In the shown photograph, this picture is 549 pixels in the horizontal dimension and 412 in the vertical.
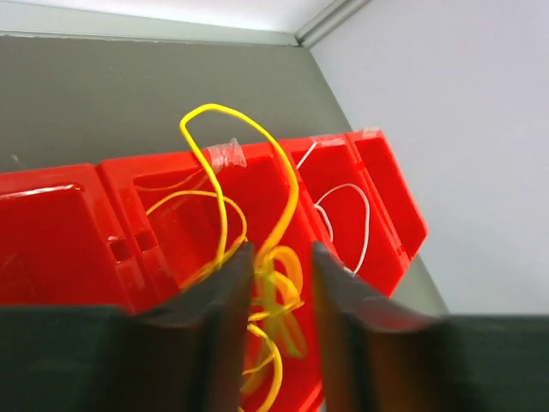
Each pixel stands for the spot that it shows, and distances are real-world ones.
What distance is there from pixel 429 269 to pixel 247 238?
51.3 cm

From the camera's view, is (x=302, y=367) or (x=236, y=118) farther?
(x=236, y=118)

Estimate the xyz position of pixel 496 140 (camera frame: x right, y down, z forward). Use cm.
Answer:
(33.9, -10.3, 51.7)

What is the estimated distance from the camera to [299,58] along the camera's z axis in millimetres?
513

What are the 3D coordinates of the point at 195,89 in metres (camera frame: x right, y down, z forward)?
(-0.077, -0.107, 0.306)

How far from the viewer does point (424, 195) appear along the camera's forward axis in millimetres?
594

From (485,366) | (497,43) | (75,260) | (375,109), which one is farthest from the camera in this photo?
(375,109)

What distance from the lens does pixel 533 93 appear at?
18.76 inches

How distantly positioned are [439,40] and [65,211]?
565 millimetres

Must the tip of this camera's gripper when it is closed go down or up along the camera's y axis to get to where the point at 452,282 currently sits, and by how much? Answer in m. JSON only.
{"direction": "down", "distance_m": 0.124}

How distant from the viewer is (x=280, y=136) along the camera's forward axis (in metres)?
0.387

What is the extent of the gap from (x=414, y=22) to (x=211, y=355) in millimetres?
596

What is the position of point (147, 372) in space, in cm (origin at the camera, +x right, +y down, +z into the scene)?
(-1.5, 1.9, 3.8)

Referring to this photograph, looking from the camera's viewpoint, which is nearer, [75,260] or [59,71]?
[75,260]

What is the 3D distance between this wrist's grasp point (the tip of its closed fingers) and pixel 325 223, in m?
0.186

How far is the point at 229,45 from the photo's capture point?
1.259ft

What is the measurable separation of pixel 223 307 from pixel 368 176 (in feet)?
0.876

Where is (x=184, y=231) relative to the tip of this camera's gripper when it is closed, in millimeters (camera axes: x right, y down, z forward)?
(-67, -2, 88)

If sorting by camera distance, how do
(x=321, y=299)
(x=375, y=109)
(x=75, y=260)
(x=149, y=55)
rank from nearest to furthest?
(x=321, y=299) → (x=75, y=260) → (x=149, y=55) → (x=375, y=109)

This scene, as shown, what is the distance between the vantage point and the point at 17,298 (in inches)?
5.92

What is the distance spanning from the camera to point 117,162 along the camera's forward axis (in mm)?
129

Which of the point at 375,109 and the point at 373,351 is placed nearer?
the point at 373,351

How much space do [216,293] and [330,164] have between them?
0.815 feet

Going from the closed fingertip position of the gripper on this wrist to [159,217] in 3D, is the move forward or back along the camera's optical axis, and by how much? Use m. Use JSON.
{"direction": "forward", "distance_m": 0.075}

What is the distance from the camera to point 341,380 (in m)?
0.062

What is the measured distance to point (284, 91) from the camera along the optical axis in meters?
0.437
